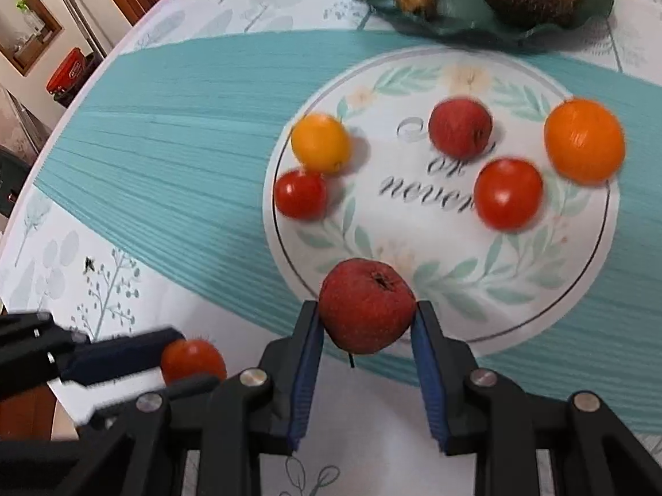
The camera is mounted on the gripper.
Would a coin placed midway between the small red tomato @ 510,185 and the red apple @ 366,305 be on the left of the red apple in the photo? no
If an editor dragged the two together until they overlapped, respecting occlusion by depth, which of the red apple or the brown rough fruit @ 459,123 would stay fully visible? the red apple
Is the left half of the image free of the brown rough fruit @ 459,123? yes
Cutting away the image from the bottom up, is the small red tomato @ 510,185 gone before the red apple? no
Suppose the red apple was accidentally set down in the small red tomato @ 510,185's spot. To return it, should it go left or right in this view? left
